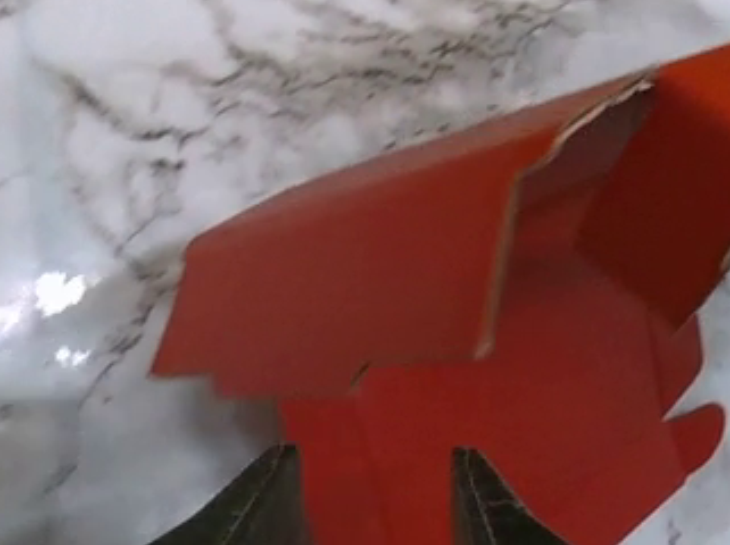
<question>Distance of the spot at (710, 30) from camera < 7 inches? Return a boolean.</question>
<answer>False</answer>
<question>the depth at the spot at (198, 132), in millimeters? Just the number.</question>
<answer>199</answer>
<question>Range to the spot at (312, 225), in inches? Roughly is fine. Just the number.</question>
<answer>5</answer>
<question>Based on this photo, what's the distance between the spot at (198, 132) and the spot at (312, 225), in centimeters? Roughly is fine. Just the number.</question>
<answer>7</answer>
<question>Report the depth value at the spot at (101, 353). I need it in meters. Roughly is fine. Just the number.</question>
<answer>0.18</answer>
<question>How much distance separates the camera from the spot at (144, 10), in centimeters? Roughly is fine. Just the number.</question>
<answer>20</answer>
